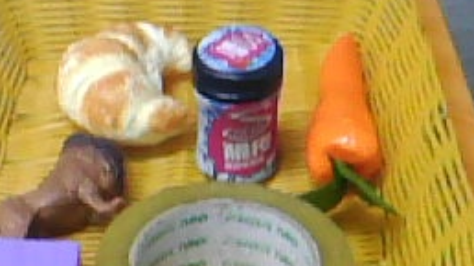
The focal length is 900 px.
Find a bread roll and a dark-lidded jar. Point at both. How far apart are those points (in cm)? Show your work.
Bread roll: pixel (112, 72), depth ≈ 51.5 cm
Dark-lidded jar: pixel (239, 55), depth ≈ 46.3 cm
Offset in the image plane ≈ 6.6 cm
Depth offset = 51.5 − 46.3 = 5.2 cm
Distance = √(offset in the image plane² + depth offset²) = √(6.6² + 5.2²) = 8.4 cm
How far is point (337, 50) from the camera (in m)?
0.555
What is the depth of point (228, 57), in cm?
46.3
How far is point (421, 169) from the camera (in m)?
0.450
